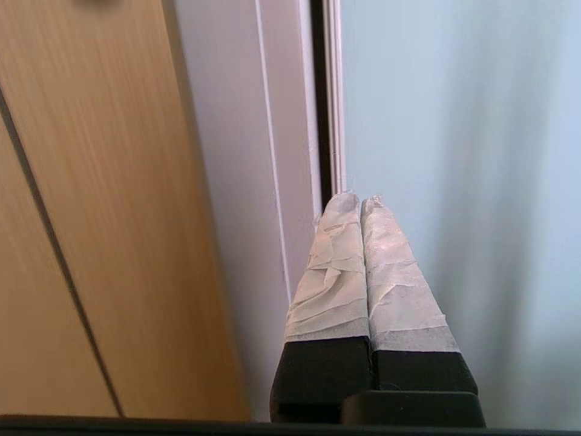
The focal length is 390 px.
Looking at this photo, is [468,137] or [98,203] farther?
[468,137]

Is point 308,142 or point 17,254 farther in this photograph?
point 308,142

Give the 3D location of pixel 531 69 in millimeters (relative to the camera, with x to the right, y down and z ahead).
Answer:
(320, -197, 499)

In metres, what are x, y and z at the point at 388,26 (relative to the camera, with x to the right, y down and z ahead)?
(0.121, -0.237, 0.480)

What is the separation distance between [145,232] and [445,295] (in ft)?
1.524

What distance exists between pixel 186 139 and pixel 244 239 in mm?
209

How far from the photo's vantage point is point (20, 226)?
369 millimetres

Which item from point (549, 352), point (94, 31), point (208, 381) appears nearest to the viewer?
point (94, 31)

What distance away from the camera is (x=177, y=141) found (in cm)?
35.8

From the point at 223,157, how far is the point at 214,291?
175 mm

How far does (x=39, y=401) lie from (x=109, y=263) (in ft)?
0.603

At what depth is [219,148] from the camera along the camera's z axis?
49.5 centimetres

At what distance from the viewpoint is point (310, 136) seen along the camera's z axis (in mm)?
506

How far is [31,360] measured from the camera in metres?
0.414

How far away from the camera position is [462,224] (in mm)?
573

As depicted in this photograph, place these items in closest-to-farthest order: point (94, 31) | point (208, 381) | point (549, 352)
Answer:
point (94, 31)
point (208, 381)
point (549, 352)

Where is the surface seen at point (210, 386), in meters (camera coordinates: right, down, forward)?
(-0.091, 0.192, 0.451)

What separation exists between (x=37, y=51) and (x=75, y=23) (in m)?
0.037

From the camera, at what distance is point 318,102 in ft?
1.653

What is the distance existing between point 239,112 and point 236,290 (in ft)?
0.805

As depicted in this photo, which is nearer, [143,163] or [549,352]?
[143,163]

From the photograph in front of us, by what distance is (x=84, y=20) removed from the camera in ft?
1.060

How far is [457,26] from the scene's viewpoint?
0.481m
